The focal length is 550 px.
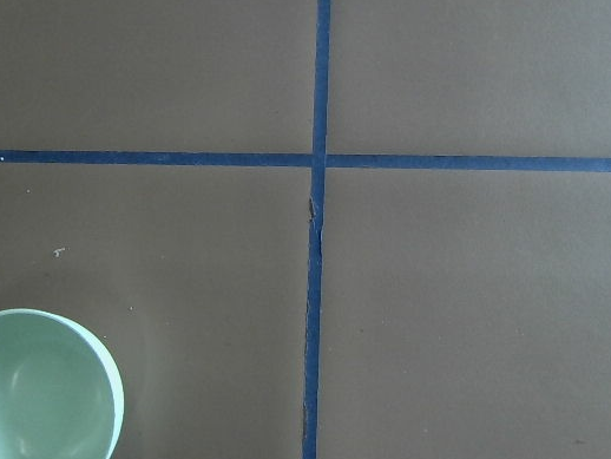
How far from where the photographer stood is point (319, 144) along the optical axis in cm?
41.2

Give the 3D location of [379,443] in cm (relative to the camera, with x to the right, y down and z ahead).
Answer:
(5.2, 15.2, 39.6)

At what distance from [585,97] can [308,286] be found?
246 mm

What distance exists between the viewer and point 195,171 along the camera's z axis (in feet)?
1.366

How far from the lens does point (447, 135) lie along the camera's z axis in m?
0.407

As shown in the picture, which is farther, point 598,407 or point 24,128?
point 24,128

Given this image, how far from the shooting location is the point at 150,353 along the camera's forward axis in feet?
1.346

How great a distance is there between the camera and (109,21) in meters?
0.428

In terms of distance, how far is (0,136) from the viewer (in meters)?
0.428

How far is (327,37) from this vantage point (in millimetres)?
417

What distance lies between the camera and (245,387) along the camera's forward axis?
0.404 metres

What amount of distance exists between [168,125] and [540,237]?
291 millimetres

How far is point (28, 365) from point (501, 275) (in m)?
0.355

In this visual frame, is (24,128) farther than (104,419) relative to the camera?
Yes

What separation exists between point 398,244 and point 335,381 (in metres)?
0.109

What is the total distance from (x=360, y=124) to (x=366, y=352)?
16.9 centimetres

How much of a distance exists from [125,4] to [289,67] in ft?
0.472

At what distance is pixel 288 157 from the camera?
1.354 feet

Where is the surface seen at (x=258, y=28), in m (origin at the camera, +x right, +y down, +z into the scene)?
(-0.036, -0.157, 0.420)

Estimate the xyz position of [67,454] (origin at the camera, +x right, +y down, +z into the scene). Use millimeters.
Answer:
(-173, 164, 397)
